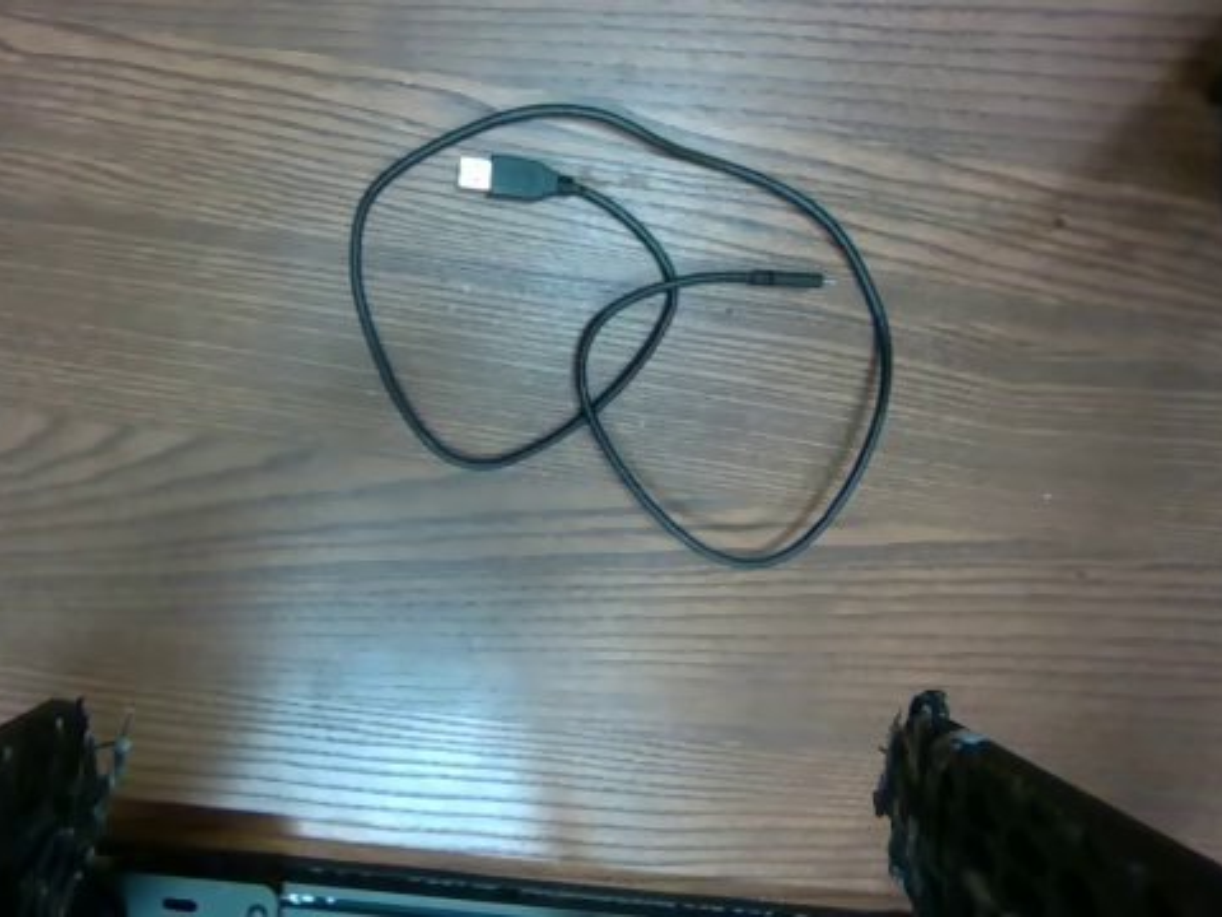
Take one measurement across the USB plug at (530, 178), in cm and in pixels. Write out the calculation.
Real size ≈ 4.7 cm
Endpoints: (459, 178), (571, 178)
Size in pixels = 571 − 459 = 112 px
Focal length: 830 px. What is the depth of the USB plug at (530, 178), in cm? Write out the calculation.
Depth = focal length × real size ÷ size in pixels = 830 × 4.7 ÷ 112 = 34.8 cm
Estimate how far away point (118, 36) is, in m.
0.334
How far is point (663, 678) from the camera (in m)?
0.397
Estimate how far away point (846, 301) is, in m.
0.365
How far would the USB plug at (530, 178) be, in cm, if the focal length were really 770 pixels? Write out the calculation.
Depth = focal length × real size ÷ size in pixels = 770 × 4.7 ÷ 112 = 32.3 cm
